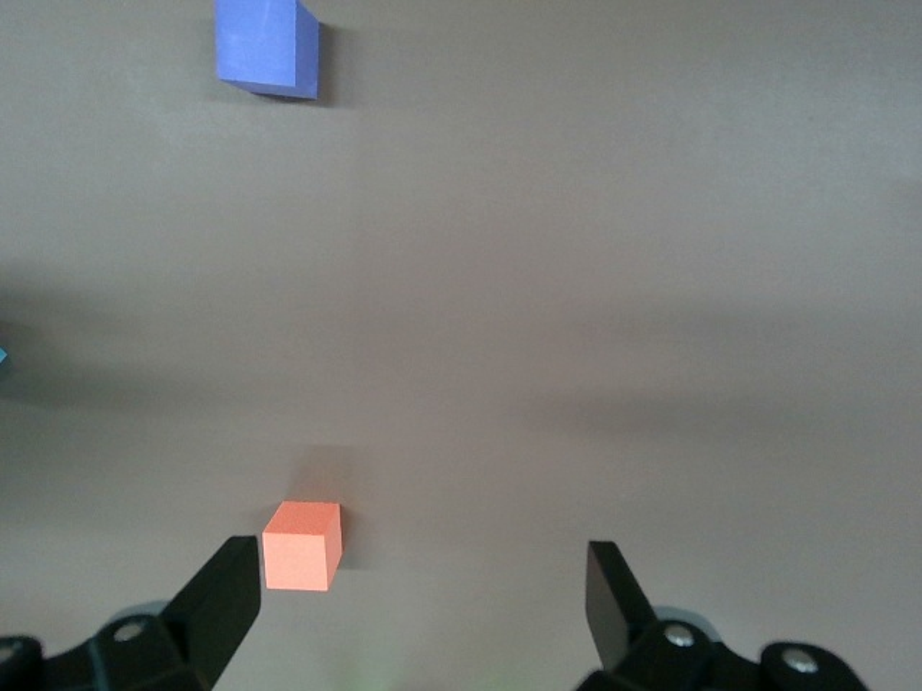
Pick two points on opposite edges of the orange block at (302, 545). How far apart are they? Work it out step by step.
Physical size ~ 8.6 cm
Edge pixels: (302, 501), (302, 590)
Size in the image = 590 - 501 = 89 px
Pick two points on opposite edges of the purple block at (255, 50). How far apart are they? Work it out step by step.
Physical size ~ 8.0 cm
Edge pixels: (215, 50), (320, 50)
Size in the image = 320 - 215 = 105 px
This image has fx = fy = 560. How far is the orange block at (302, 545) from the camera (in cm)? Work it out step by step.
Depth = focal length * physical size / size in the image = 560 * 8.6 / 89 = 54.1 cm
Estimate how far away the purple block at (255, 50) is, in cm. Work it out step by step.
Depth = focal length * physical size / size in the image = 560 * 8.0 / 105 = 42.7 cm
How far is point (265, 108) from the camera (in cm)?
47.5
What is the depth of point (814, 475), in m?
0.564
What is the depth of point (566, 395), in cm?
54.4
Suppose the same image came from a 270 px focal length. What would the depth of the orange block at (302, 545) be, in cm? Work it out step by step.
Depth = focal length * physical size / size in the image = 270 * 8.6 / 89 = 26.1 cm
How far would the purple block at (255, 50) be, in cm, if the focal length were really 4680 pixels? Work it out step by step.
Depth = focal length * physical size / size in the image = 4680 * 8.0 / 105 = 356.6 cm
